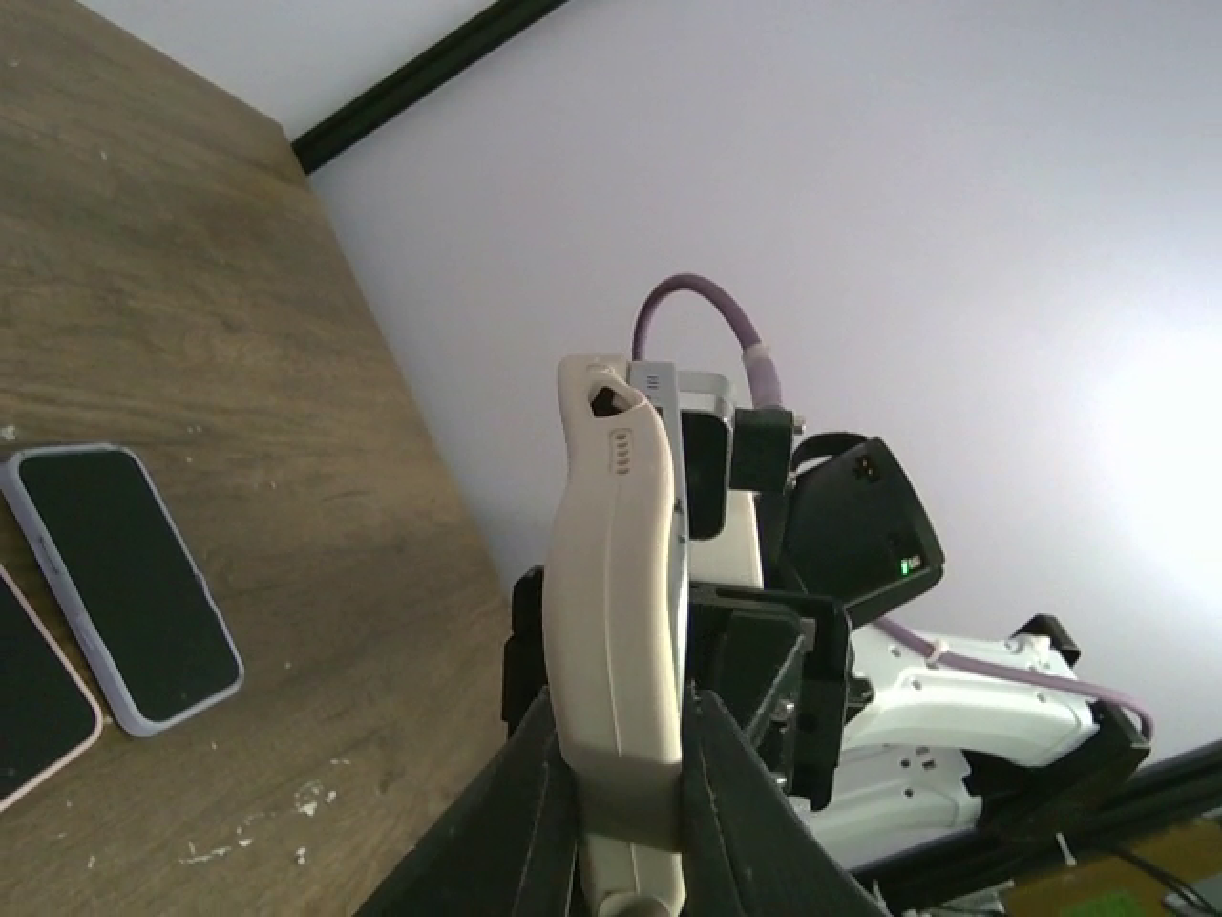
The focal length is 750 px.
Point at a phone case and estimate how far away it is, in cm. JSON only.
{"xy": [128, 717], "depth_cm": 34.7}
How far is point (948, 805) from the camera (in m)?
0.467
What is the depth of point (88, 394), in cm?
42.4
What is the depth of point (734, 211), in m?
0.801
